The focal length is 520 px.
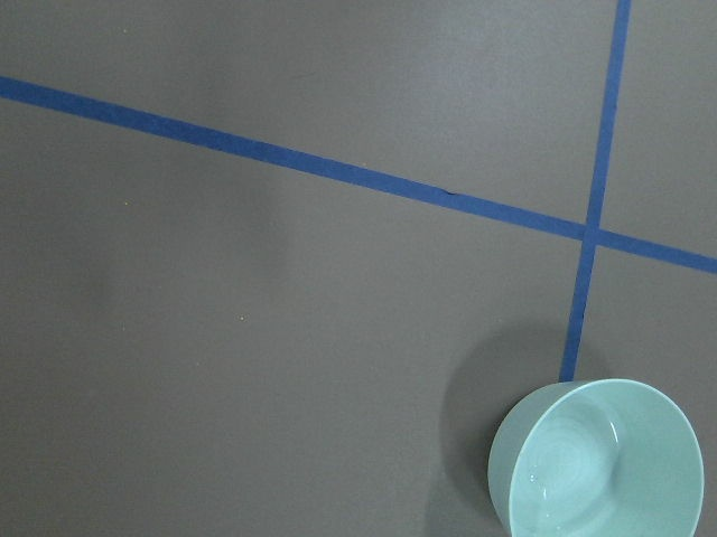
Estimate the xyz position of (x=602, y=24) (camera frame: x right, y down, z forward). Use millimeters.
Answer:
(152, -154, 323)

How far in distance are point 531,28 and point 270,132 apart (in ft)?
0.559

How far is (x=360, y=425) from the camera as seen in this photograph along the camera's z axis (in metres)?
0.290

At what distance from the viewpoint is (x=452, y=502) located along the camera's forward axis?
0.301 m

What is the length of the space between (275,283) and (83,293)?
9.5cm

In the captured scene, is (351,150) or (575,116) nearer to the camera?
(351,150)

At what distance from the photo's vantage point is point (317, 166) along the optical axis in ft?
0.932

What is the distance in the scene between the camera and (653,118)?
332 mm

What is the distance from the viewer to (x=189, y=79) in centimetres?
27.0

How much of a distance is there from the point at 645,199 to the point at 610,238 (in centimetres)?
3.7

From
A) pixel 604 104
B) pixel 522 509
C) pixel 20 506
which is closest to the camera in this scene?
pixel 20 506

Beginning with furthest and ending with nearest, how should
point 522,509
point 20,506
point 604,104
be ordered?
point 604,104 > point 522,509 > point 20,506

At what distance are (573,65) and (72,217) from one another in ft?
0.976

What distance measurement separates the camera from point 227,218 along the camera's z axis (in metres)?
0.274

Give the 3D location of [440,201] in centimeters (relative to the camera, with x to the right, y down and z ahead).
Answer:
(4.7, -4.0, 30.0)

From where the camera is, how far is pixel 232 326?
27.5cm

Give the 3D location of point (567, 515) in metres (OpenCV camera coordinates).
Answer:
(0.125, 0.146, 0.310)

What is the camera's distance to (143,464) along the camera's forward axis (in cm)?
26.5

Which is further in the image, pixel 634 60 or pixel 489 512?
pixel 634 60

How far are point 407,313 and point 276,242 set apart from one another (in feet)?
0.275

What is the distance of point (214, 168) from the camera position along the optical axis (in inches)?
10.74

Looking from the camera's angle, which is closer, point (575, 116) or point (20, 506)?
point (20, 506)

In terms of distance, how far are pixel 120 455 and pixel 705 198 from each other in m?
0.384
